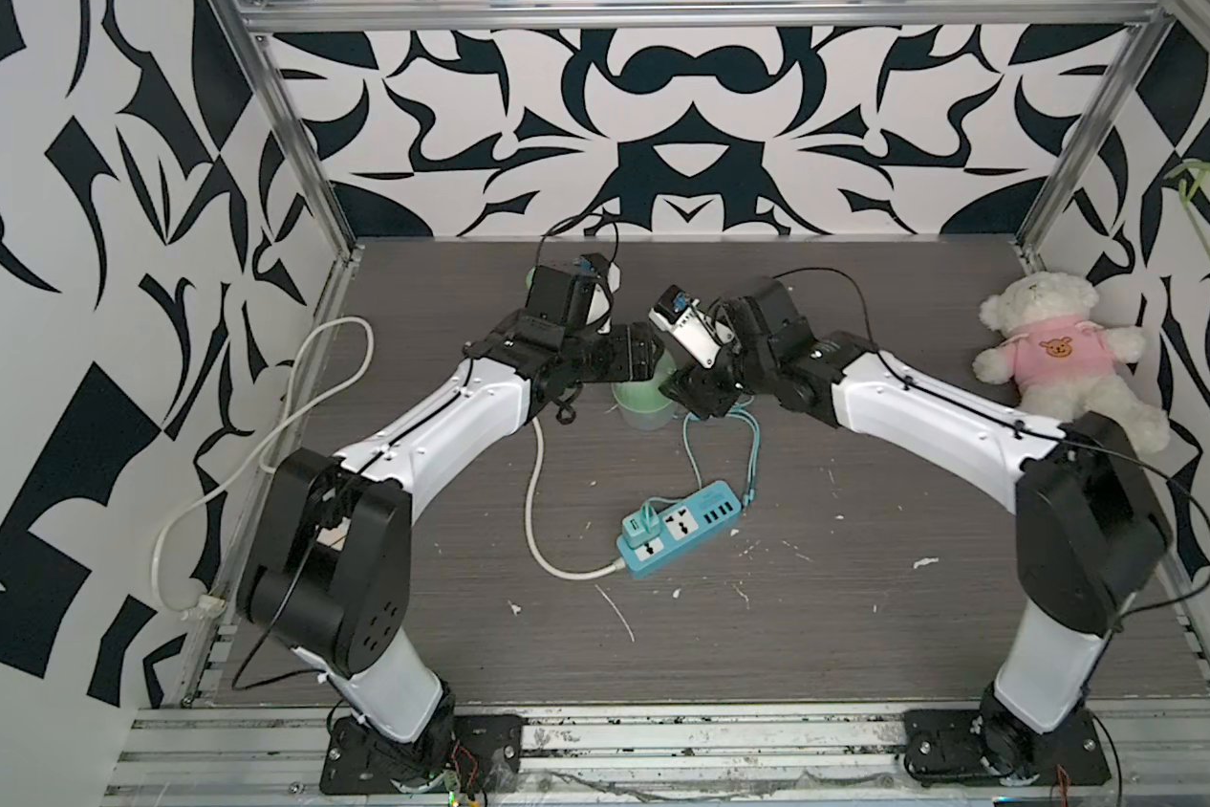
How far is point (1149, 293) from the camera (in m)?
0.987
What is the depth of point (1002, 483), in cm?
50.6
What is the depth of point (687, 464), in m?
0.952
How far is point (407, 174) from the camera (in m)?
1.153
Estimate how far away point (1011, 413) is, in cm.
54.0
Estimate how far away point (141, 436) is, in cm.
81.0
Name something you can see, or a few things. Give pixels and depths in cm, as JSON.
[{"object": "teal usb power adapter", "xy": [638, 528], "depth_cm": 82.9}, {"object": "teal power strip", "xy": [704, 515], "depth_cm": 88.7}, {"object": "green toy bow", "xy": [1185, 175], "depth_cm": 90.6}]
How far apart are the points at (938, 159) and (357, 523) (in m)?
1.036
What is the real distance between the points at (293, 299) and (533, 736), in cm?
73.0
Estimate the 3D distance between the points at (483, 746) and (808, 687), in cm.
35.3
